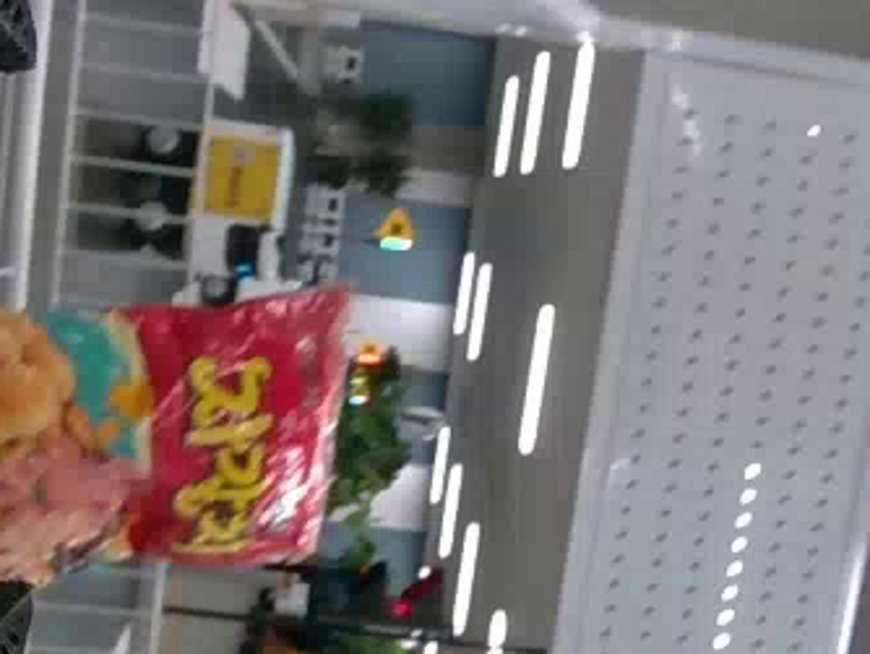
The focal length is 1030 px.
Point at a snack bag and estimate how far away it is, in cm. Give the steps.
Location: (162, 431)
Opposite edges: (131, 308), (137, 553)
Size in pixels = √((137 − 131)² + (553 − 308)²) = 245 px
Physical size ≈ 13.5 cm
Distance = focal length × physical size / size in pixels = 1030 × 13.5 / 245 = 56.8 cm
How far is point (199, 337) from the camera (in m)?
0.529
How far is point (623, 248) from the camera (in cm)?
60.8
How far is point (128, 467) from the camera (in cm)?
50.8
